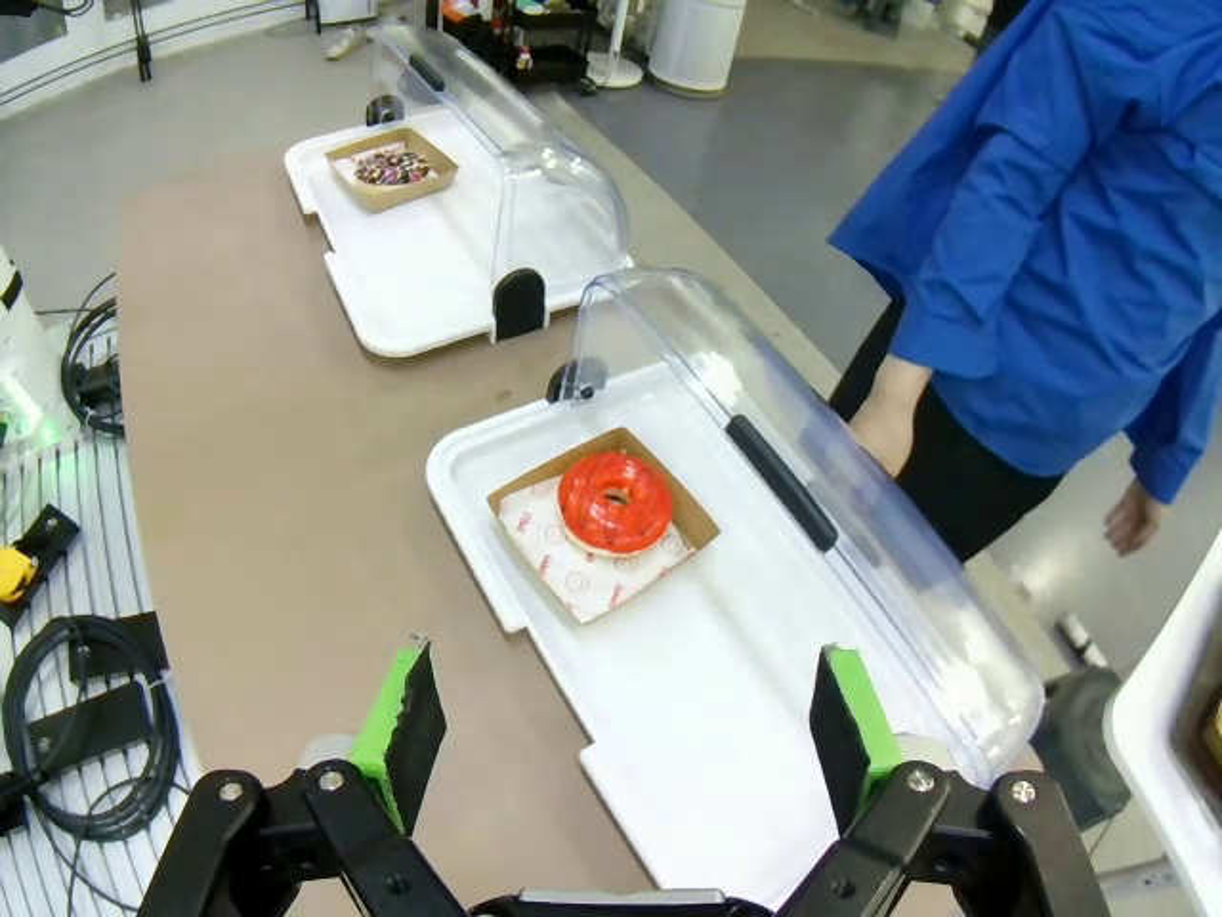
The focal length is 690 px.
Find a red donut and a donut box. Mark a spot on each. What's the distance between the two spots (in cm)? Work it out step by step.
Red donut: pixel (617, 507), depth: about 53.9 cm
Donut box: pixel (592, 583), depth: about 53.0 cm
Gap in the image plane: about 6.2 cm
Depth gap = 53.9 - 53.0 = 0.9 cm
Total distance = sqrt(gap in the image plane^2 + depth gap^2) = sqrt(6.2^2 + 0.9^2) = 6.3 cm
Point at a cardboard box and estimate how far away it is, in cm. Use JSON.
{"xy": [375, 199], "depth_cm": 74.6}
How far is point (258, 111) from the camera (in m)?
2.48
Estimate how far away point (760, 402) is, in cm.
43.5
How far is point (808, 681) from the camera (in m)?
0.51
